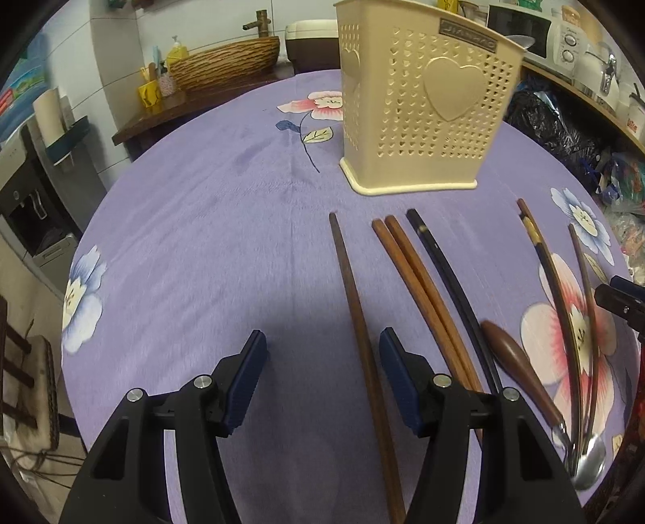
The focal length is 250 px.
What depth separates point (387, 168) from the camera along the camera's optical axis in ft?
0.570

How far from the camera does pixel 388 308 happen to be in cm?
13.4

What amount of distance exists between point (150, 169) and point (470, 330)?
1.206ft

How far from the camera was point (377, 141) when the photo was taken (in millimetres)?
152

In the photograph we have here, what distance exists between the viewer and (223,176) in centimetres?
21.2

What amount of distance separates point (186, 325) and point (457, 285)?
0.166 metres

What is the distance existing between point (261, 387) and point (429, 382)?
79 mm

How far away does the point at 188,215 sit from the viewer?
7.17 inches

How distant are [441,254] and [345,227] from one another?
6.8 cm

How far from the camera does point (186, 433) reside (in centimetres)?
4.7

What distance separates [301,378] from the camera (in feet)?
0.370

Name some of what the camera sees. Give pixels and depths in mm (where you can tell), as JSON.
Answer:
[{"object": "black chopstick", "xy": [448, 278], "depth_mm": 141}, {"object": "brown-handled utensil", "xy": [512, 359], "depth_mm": 101}, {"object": "metal spoon bowl", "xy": [589, 464]}, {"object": "thin brown stick", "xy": [585, 282]}]

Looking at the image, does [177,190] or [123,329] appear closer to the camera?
[123,329]

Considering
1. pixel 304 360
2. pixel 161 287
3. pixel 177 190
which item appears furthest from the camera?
pixel 177 190

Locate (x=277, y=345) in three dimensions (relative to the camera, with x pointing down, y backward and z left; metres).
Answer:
(0.039, -0.123, 0.024)

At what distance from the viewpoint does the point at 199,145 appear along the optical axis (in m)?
0.262

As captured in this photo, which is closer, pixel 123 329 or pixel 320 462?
pixel 320 462

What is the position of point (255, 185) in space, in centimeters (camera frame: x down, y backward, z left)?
(-7.4, -20.0, 5.9)
